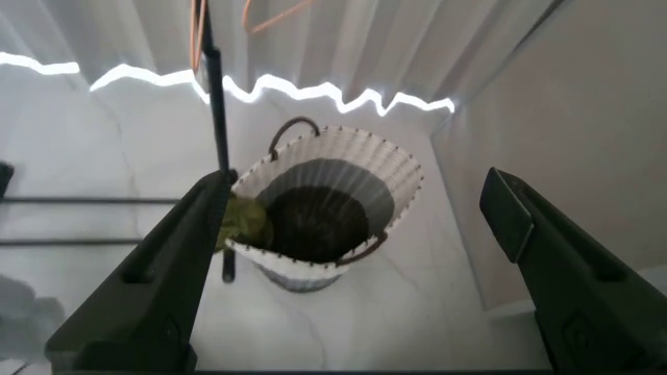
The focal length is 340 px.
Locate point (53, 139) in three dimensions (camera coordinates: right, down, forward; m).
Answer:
(-0.992, -0.177, 1.193)

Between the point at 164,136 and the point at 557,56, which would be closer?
the point at 557,56

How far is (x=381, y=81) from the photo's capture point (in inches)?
58.17

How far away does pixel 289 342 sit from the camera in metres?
1.056

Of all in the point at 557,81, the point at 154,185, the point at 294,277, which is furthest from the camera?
the point at 154,185

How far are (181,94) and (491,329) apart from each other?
150.8 cm

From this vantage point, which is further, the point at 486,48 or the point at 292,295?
the point at 486,48

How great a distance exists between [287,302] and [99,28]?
1.174 meters

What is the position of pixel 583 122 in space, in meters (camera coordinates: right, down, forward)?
(0.711, -0.186, 0.936)

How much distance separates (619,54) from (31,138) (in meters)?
1.840

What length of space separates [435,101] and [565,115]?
0.698 m

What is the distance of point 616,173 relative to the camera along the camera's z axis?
33.59 inches

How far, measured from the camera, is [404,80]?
146.4cm

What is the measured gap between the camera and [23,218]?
1062 mm

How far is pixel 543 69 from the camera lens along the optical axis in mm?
1060

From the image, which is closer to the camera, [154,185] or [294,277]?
[294,277]

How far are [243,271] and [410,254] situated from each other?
0.610 m

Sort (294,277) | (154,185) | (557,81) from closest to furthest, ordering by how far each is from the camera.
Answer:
(294,277) → (557,81) → (154,185)

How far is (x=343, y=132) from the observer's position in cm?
89.5

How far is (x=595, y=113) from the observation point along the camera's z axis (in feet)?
2.976

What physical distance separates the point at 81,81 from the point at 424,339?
5.276 ft

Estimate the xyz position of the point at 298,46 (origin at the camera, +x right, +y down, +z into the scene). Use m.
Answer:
(-0.125, -0.554, 1.308)

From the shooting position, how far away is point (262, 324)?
1.063m
